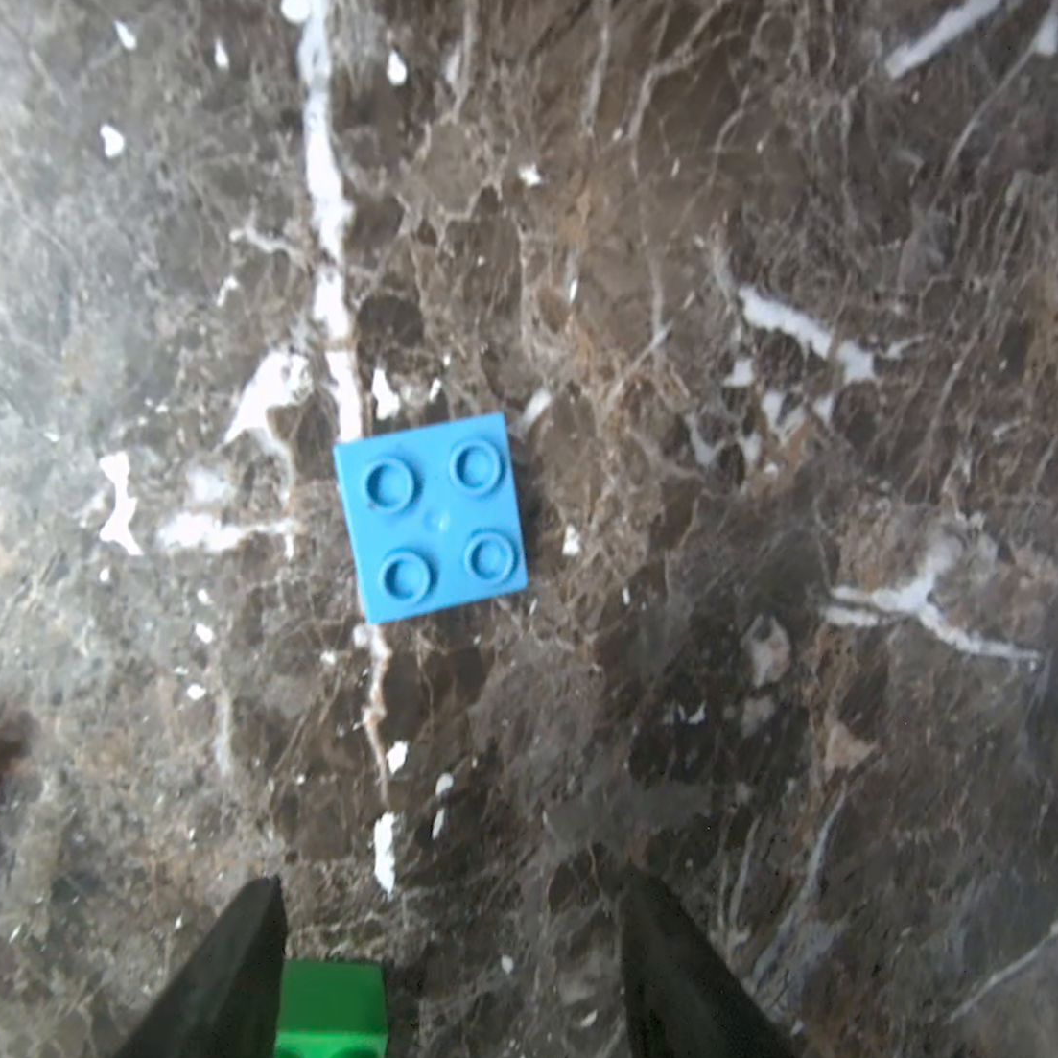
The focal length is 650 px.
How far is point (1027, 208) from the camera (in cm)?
15.2
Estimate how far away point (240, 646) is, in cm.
13.7
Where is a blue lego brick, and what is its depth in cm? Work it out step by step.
Location: (427, 483)
Opposite edges: (416, 429), (451, 605)
Size in pixels = sqrt((451 - 416)**2 + (605 - 429)**2) = 179 px
Physical size ~ 3.1 cm
Depth = focal length * physical size / size in pixels = 650 * 3.1 / 179 = 11.3 cm
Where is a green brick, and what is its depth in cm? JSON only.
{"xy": [331, 1015], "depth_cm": 13.9}
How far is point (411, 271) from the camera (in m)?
0.130
